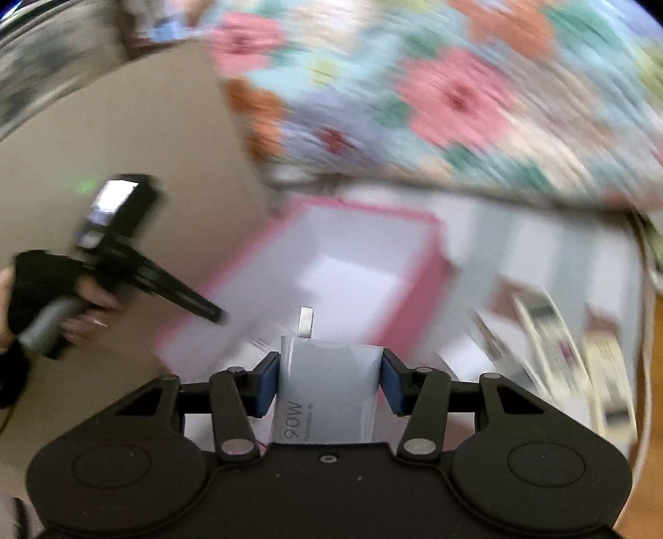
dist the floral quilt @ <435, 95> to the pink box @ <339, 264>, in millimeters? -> 289 mm
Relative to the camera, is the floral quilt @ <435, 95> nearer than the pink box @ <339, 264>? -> yes
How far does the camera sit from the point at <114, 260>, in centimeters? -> 20 cm
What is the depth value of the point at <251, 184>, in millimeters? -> 448 mm
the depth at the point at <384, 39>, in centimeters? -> 32 cm
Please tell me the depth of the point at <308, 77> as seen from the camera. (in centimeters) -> 37 cm
